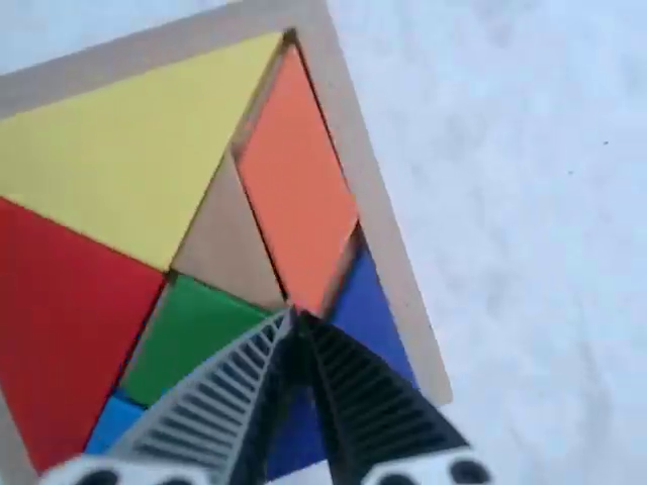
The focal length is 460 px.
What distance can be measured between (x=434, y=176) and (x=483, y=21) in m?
0.05

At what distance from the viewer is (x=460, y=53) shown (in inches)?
5.16

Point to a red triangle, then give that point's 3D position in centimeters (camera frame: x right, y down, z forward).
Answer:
[61, 314], at (-6.7, 1.8, 11.8)

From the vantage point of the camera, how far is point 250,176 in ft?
0.39

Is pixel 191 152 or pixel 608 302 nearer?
pixel 191 152

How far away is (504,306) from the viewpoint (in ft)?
0.45

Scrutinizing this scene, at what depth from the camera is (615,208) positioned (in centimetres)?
13.8

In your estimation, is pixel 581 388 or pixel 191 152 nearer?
pixel 191 152

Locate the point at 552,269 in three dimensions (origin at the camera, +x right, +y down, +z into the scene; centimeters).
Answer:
(6.9, 0.8, 13.8)

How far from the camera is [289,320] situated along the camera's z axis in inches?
4.66

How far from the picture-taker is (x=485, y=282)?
13.6cm

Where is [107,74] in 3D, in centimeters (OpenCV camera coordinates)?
(-5.6, -4.4, 11.9)

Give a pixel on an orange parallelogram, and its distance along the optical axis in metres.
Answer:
[294, 182], 0.120 metres

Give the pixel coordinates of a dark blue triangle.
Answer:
(369, 318)

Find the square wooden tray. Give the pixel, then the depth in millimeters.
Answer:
[349, 152], 121 millimeters

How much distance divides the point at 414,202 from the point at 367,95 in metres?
0.03

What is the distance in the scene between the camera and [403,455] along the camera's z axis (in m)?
0.08

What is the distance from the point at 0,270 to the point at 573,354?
0.532 feet

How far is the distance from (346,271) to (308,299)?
1.3cm

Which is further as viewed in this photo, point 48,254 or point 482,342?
point 482,342

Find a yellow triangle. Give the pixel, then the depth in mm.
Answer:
(143,152), 116 mm

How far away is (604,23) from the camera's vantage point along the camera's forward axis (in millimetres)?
134
